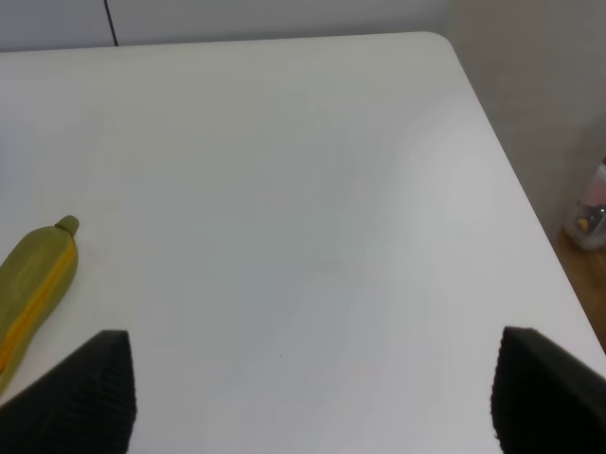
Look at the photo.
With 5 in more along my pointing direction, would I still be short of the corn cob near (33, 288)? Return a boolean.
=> True
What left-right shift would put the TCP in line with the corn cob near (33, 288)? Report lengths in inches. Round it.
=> Left 8 in.
